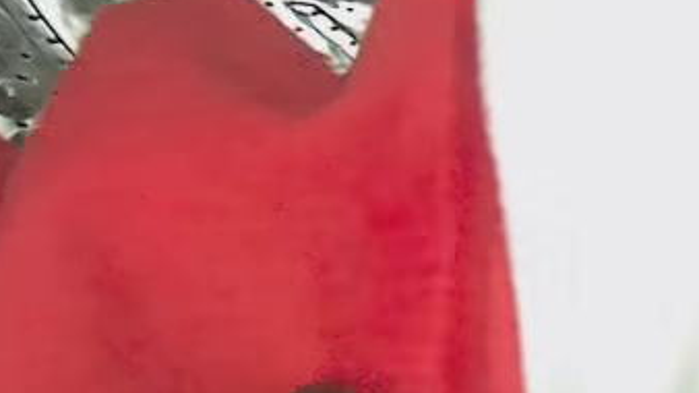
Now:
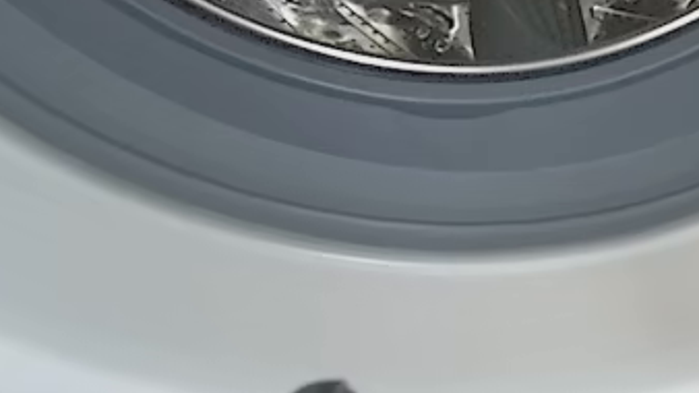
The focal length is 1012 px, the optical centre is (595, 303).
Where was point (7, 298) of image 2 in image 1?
out of view
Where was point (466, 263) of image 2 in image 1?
out of view
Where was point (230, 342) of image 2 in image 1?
out of view
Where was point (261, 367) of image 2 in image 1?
out of view
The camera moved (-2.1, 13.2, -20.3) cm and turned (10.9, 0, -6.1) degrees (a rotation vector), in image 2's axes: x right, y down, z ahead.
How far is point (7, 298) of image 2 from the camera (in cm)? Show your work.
Match in image 1: out of view, so can't triangulate
Depth ~ 27.8 cm
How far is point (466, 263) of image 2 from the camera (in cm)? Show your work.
Match in image 1: out of view, so can't triangulate
Depth ~ 29.7 cm
